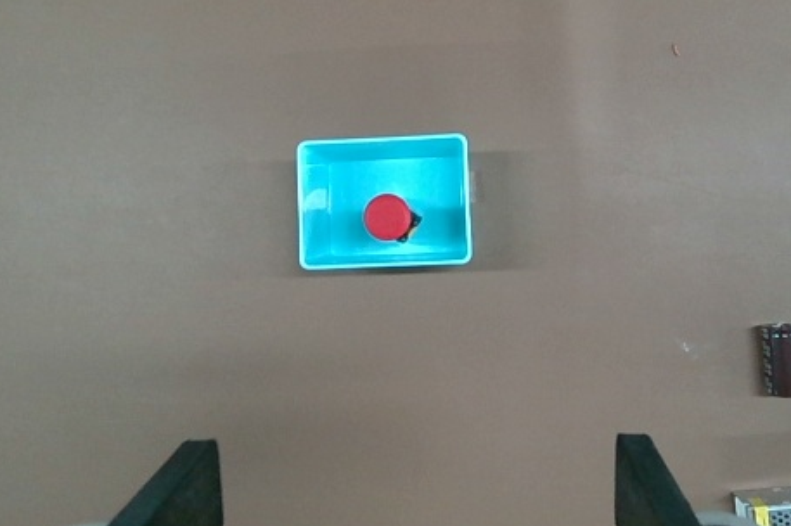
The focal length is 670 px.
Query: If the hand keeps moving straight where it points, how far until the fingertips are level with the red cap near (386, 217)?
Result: 0.385 m.
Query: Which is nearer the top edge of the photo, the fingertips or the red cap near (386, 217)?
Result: The red cap near (386, 217).
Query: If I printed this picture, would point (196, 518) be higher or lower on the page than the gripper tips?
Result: Lower.
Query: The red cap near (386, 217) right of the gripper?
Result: No.
